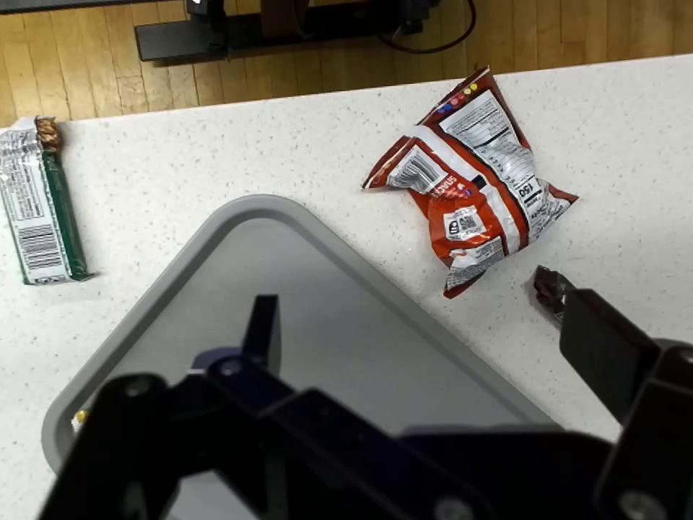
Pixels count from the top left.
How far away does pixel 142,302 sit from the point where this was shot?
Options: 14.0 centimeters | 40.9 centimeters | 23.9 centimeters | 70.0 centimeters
40.9 centimeters
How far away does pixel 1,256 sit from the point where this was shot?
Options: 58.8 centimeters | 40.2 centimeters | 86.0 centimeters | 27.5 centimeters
40.2 centimeters
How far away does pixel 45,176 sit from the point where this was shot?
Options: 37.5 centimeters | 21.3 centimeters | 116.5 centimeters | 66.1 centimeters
37.5 centimeters
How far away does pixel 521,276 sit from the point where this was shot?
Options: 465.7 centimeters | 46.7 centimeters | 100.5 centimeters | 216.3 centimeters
46.7 centimeters
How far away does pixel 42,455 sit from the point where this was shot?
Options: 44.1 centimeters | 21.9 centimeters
44.1 centimeters
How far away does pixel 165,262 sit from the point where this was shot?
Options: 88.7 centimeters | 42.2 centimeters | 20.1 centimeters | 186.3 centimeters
42.2 centimeters
